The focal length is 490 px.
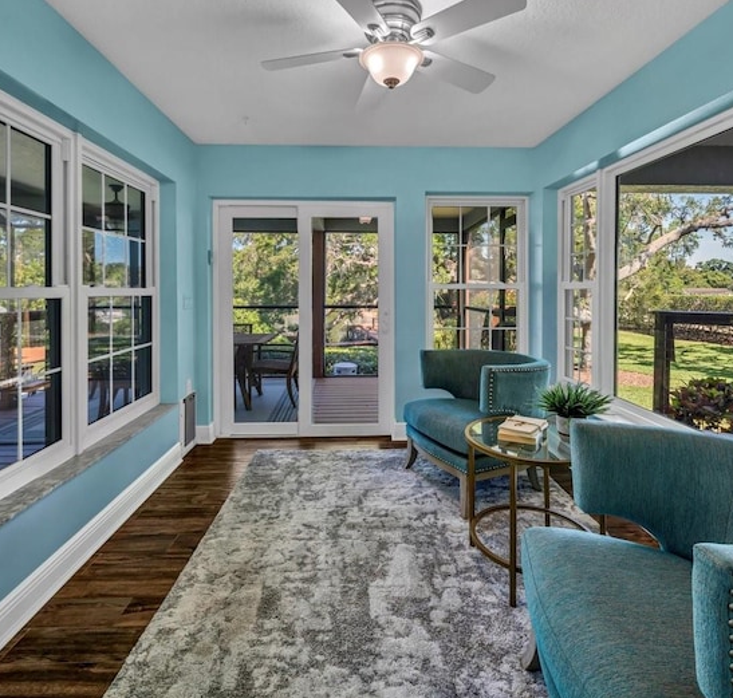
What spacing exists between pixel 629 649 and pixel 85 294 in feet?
9.07

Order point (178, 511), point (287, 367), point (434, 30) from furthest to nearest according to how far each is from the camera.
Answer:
point (287, 367) → point (178, 511) → point (434, 30)

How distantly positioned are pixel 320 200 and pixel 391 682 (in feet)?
11.4

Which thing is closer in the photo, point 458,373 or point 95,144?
point 95,144

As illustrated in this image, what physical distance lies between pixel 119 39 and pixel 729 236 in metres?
3.03

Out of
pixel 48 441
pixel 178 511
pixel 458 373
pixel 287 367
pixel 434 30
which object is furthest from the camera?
pixel 287 367

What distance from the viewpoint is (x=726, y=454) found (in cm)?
141

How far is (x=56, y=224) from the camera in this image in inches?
96.5

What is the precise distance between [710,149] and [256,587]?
2945 mm

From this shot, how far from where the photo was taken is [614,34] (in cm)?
220

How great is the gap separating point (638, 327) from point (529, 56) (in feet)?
5.49

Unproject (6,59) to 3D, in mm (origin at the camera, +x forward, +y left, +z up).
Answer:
(1830, 1309, 1054)

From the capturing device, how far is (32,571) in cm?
204

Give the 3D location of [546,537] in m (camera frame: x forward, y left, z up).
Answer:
(1.49, -0.55, -0.57)

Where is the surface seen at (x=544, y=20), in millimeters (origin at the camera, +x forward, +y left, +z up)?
(2104, -781, 1438)

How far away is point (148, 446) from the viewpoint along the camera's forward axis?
126 inches

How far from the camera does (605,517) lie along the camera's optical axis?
1.86 m

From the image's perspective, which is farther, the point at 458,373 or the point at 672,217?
the point at 458,373

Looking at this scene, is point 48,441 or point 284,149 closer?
point 48,441

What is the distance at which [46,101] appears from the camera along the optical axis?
6.87 ft

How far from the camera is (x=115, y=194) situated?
309 cm

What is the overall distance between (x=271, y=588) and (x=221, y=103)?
9.19 feet

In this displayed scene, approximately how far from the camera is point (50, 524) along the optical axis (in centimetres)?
215
